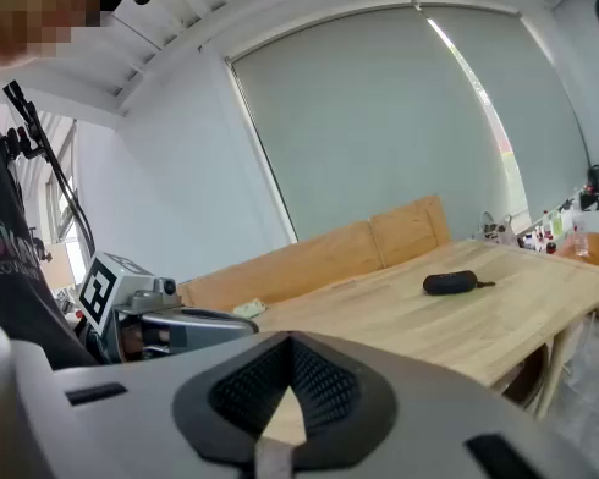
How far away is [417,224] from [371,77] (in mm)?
979

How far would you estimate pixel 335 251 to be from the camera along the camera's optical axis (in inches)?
35.34

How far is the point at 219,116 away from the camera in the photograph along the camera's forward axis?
3.075ft

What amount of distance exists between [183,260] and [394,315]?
1186 millimetres

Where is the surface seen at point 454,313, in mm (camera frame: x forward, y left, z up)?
(365, -385, -181)

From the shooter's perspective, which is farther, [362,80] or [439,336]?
[362,80]

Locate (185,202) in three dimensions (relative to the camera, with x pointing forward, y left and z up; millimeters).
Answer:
(1025, 712, 236)

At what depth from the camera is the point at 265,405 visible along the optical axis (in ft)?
0.250

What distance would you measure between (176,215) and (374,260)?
1200 millimetres

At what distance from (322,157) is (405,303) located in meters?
0.878

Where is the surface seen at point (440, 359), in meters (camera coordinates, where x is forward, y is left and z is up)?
(0.269, -0.274, -0.230)

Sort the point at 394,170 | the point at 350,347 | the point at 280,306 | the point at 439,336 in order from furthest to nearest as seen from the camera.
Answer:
the point at 394,170 → the point at 280,306 → the point at 439,336 → the point at 350,347

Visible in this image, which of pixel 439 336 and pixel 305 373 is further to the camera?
pixel 439 336

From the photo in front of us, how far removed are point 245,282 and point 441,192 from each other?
1288 mm

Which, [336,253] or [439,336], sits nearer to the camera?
[439,336]

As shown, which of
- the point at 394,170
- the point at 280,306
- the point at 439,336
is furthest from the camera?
the point at 394,170

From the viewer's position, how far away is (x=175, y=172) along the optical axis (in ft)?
3.321

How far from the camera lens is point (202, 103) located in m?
0.940

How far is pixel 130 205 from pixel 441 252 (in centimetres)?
201.9

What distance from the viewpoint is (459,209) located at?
3.173ft

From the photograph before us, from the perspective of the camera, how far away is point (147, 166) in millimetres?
1037

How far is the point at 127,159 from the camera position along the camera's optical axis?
1.054 m

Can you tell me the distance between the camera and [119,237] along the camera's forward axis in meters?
1.149
